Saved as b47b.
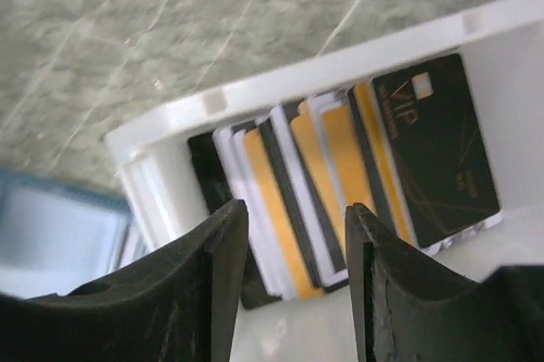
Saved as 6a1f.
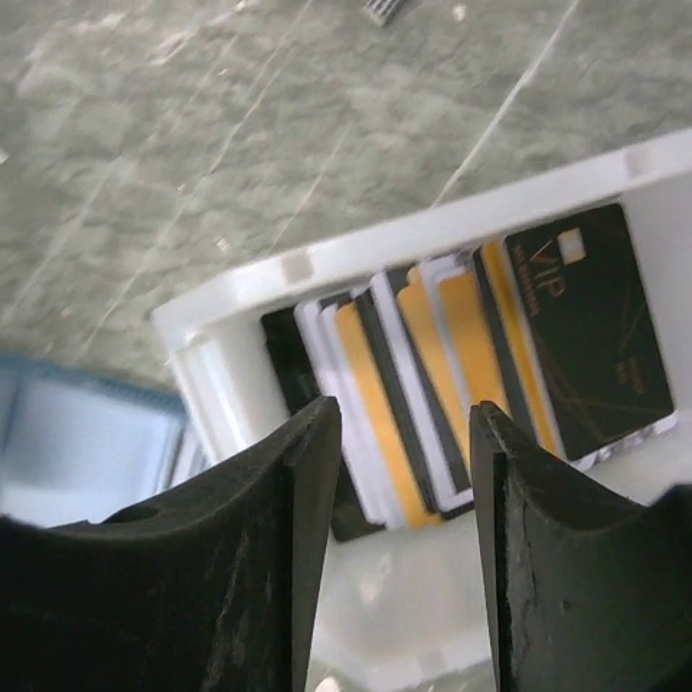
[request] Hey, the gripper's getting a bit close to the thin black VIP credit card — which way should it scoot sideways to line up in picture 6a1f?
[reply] right
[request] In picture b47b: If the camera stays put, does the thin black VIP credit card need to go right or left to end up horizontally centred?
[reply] left
